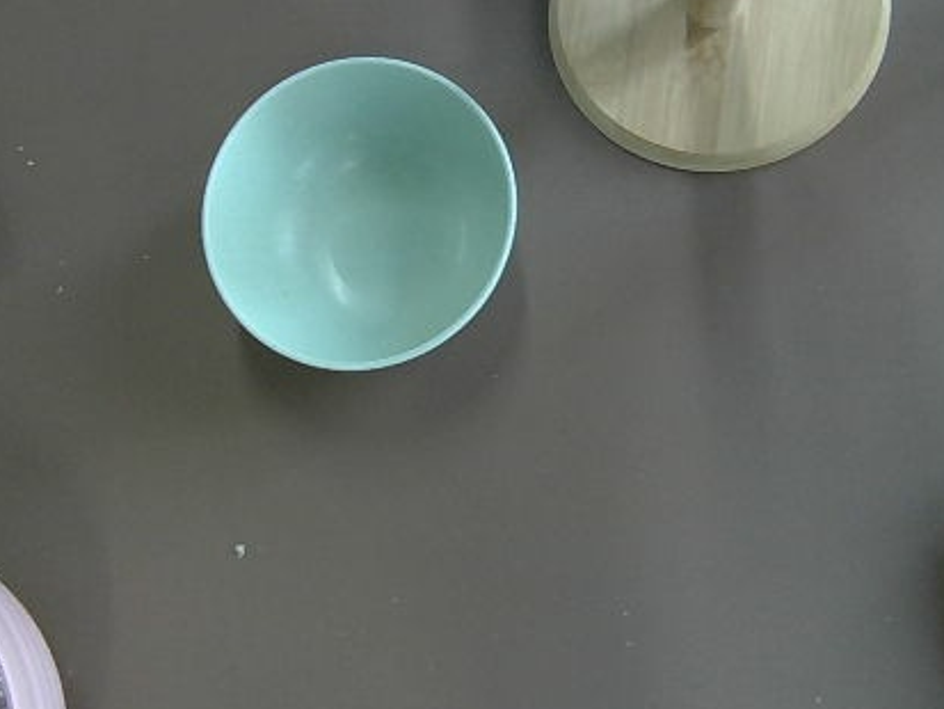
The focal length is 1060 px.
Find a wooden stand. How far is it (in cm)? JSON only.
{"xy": [718, 12], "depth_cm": 45.7}
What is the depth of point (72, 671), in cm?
48.3
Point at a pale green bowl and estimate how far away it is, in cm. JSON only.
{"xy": [362, 190], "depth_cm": 48.5}
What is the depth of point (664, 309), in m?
0.467
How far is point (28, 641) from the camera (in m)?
0.416
